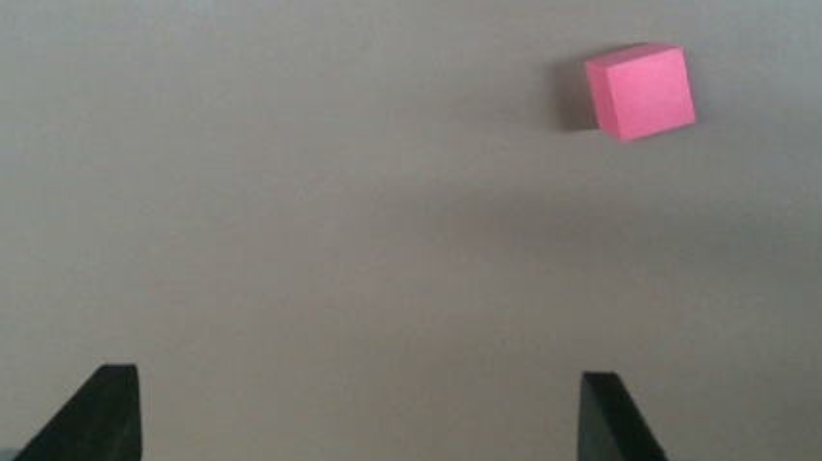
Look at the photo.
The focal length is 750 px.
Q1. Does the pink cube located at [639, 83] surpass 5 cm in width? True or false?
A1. True.

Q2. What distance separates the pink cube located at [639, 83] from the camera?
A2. That's 56.2 cm.

